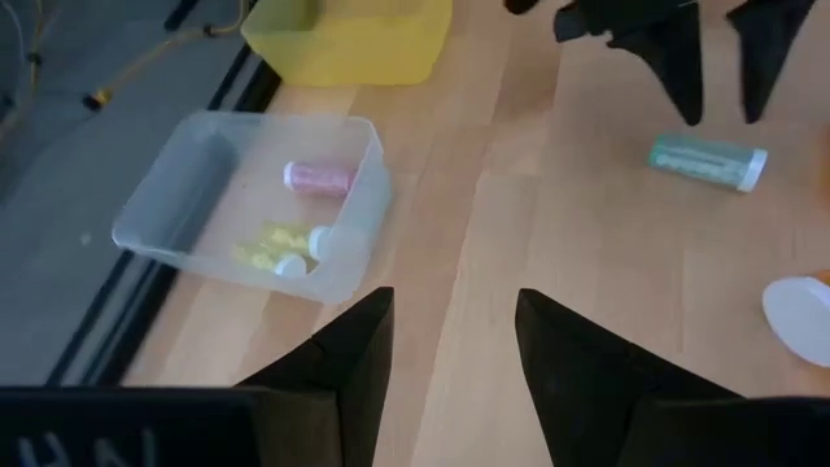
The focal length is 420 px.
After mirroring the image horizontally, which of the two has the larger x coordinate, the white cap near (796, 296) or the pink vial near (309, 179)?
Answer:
the pink vial
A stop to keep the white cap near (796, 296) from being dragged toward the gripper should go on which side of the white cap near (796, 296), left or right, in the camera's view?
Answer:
left
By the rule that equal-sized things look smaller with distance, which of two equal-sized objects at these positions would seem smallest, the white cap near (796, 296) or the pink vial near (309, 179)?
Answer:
the pink vial
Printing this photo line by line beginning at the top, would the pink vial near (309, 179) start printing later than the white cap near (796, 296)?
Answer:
no
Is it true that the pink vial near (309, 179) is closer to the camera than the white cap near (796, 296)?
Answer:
no
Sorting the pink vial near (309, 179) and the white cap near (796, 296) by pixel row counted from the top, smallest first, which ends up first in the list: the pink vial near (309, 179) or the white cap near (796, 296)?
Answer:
the pink vial
